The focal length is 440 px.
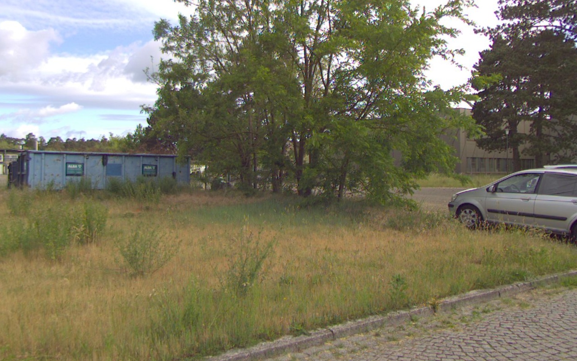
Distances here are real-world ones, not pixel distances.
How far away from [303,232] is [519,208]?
189 inches

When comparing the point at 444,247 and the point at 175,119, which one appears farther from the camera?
the point at 175,119

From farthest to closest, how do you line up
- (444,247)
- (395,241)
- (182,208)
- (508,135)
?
(508,135), (182,208), (395,241), (444,247)

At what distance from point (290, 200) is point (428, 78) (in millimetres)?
6455

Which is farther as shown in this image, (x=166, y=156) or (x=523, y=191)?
(x=166, y=156)

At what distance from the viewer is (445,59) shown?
1350cm

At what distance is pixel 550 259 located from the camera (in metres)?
7.54

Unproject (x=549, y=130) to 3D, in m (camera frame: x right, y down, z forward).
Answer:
(31.52, -5.92, 56.56)

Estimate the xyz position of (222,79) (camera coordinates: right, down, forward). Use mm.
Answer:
(-1894, -2738, 12394)

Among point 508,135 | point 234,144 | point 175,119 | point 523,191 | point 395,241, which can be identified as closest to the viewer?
point 395,241

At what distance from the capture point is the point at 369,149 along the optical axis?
437 inches

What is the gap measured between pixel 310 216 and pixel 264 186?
13.1 feet

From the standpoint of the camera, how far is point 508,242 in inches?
318

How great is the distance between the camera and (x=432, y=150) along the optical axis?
11.4 m

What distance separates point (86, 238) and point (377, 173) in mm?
6447

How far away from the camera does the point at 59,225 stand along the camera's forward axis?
22.9 ft

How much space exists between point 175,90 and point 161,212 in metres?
5.22

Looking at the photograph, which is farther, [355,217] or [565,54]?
[565,54]

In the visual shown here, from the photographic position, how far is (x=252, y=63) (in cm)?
1263

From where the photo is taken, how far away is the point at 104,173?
17.1 meters

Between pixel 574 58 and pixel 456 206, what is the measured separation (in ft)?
53.7

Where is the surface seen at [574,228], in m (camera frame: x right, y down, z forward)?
(5.68, 0.89, 9.44)

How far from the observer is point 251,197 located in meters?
13.2
